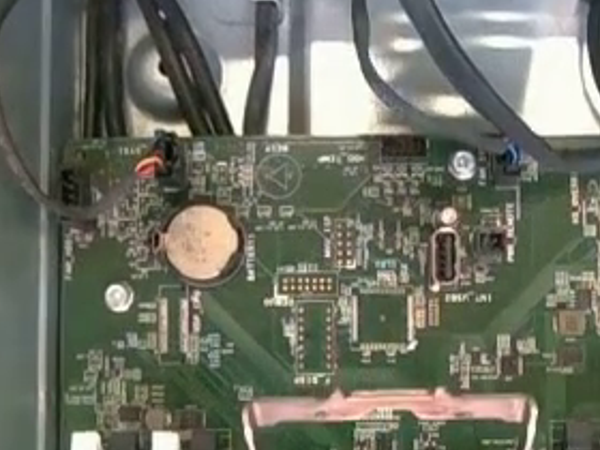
<question>How far off is point column 166, row 16 from the cpu cover near column 388, row 410 in meters? Tell me briefly.</question>
<answer>My estimate is 0.129 m.</answer>
<question>Find the distance between point column 166, row 16 and the camera. (Unit: meters) Tell me briefly.</question>
<answer>That's 0.256 m.</answer>
<question>the cpu cover near column 388, row 410 further than 0.55 m from cam
(yes/no)</question>
<answer>No</answer>
<question>What is the direct line distance between point column 588, row 99 and point column 163, row 264 in meters? Tell me briefly.</question>
<answer>roughly 0.130 m</answer>
